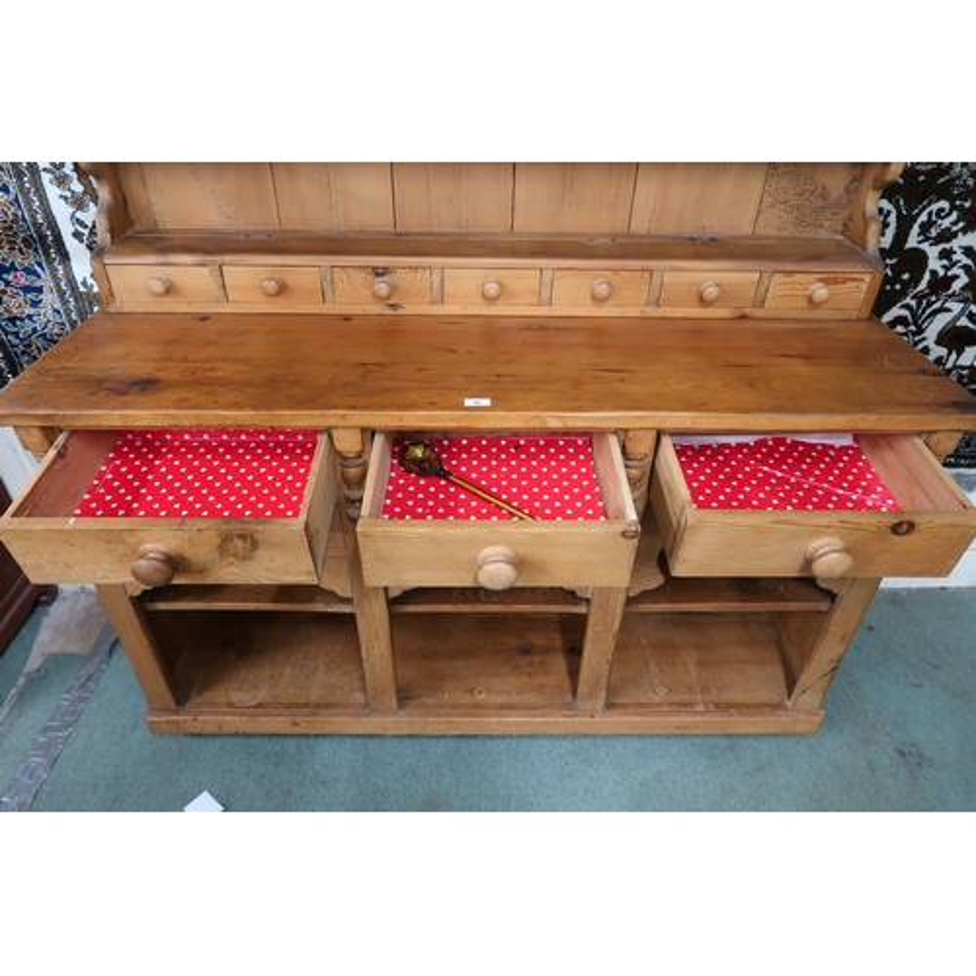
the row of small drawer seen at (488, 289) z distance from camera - 1.8m
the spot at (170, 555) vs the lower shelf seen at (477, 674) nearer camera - the spot at (170, 555)
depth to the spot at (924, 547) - 1.5m
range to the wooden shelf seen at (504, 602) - 1.7m
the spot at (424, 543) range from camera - 1.4m
